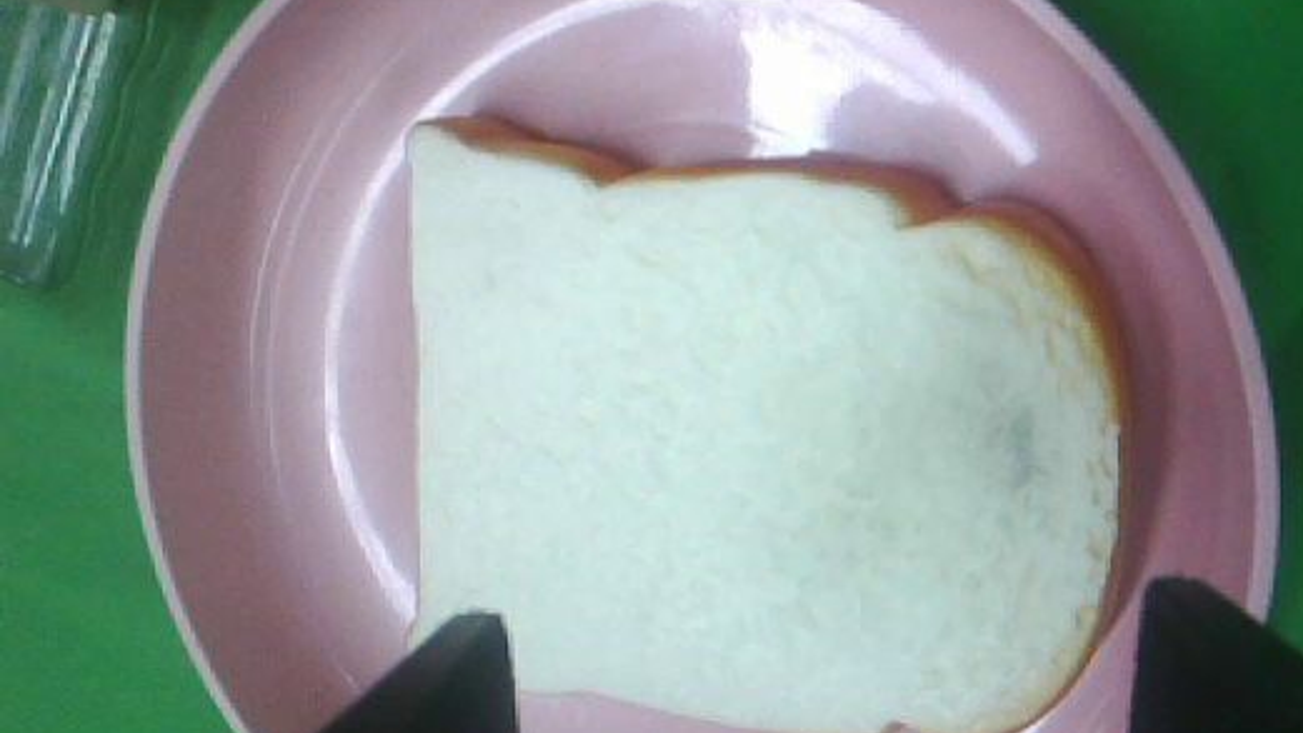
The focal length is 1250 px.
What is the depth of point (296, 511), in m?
0.258
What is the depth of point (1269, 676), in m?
0.097
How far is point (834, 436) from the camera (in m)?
0.213
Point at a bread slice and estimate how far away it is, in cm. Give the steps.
Location: (769, 446)
Edge pixels: (422, 401), (1117, 486)
Span in the image = √((1117 − 422)² + (486 − 401)²) = 700 px
True span ≈ 12.5 cm
Distance from the camera = focal length × true span / span in the image = 1250 × 12.5 / 700 = 22.3 cm
